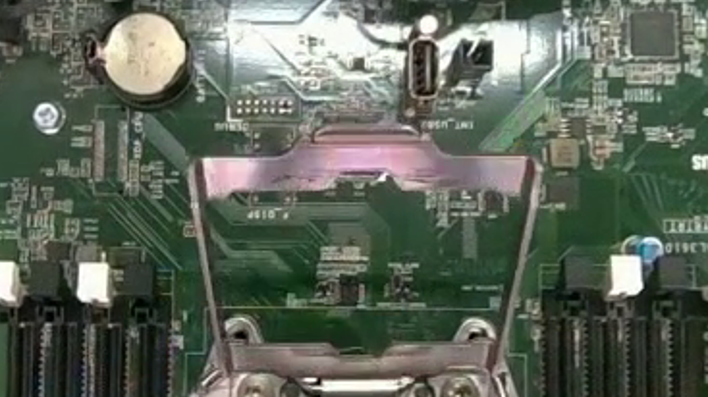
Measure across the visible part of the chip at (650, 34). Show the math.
Physical span: about 1.2 cm
Opposite edges: (627, 34), (678, 34)
Span in the image = 678 - 627 = 51 px
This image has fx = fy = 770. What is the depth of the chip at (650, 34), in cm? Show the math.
Depth = focal length * physical span / span in the image = 770 * 1.2 / 51 = 18.1 cm
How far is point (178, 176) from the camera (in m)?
0.182
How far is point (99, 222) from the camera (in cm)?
18.2
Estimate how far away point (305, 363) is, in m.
0.176
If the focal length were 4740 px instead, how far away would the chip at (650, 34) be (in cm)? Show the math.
Depth = focal length * physical span / span in the image = 4740 * 1.2 / 51 = 111.5 cm
